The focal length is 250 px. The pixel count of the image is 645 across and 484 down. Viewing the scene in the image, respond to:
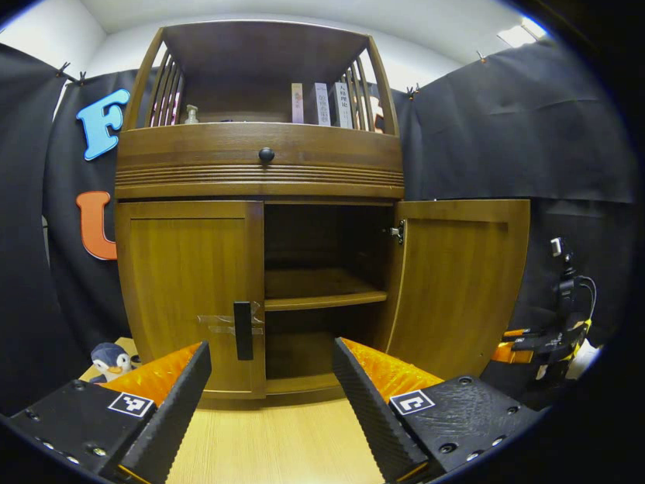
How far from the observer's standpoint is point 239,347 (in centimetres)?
39.9

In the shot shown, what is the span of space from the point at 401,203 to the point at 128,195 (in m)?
0.500

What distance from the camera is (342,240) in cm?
79.8

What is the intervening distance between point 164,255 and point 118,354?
31.7 cm

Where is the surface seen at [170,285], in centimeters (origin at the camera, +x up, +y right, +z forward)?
(-8.6, -25.3, 35.7)

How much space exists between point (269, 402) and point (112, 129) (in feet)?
3.823

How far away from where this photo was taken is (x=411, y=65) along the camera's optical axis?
112.0cm

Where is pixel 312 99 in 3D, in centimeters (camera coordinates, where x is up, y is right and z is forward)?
(45.3, -1.0, 59.5)

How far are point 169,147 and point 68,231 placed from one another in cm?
71.5

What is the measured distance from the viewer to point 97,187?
1.956 ft

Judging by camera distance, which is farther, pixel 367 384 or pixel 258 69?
pixel 258 69

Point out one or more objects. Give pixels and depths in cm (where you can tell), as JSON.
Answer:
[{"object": "light wooden table", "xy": [271, 450]}, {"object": "top shelf", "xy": [260, 105], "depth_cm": 69.6}, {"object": "wooden shoe cabinet", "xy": [260, 174], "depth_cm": 38.7}, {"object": "toy penguin", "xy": [108, 358], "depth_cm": 32.4}, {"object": "dark vertical handle", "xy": [243, 330], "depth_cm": 40.0}]

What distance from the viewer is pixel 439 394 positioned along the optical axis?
0.241 feet

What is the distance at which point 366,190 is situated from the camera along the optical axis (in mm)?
451

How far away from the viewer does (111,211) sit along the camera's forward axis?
0.633 meters

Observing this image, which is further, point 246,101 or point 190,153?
point 246,101

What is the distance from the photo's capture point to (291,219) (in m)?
0.778

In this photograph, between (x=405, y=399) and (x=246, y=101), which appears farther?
(x=246, y=101)
